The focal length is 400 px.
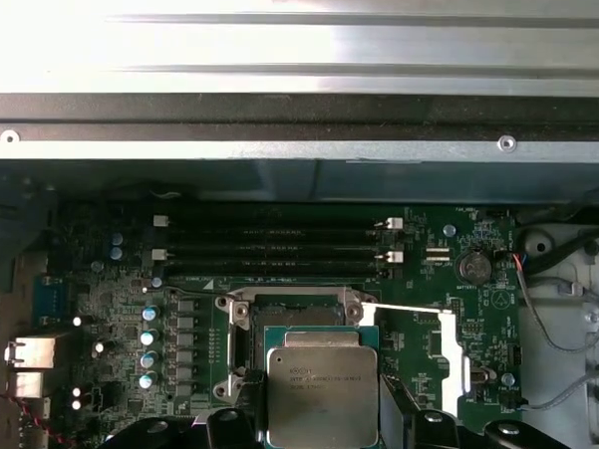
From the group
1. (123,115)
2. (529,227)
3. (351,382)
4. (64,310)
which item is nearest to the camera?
(123,115)

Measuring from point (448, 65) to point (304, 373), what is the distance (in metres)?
0.248

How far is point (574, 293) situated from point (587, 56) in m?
0.175

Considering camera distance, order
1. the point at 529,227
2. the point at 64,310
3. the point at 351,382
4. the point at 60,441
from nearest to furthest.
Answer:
the point at 351,382, the point at 60,441, the point at 64,310, the point at 529,227

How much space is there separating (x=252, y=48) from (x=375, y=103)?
21.1cm

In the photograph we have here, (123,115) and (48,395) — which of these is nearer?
(123,115)

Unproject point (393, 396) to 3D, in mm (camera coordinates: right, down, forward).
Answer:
(30, 55, 126)

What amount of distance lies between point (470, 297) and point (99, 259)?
0.792 feet

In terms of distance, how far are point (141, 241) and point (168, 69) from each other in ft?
0.423

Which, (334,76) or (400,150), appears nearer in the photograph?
(400,150)

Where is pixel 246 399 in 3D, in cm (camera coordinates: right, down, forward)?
(-1.7, 5.7, 12.6)

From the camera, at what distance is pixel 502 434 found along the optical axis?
0.098 m

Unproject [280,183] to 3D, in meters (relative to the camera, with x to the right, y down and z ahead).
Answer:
(-0.010, -0.021, 0.203)

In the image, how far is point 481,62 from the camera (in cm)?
28.8

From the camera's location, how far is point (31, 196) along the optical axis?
193mm

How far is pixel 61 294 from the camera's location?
24.9 cm

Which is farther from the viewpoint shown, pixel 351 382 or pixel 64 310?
pixel 64 310

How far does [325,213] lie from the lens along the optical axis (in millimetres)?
255

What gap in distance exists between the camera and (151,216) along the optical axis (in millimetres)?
256

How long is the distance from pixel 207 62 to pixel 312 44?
78mm

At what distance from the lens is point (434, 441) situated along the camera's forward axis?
9.3 cm

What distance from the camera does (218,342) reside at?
24.8 centimetres

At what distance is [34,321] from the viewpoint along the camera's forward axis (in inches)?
9.37
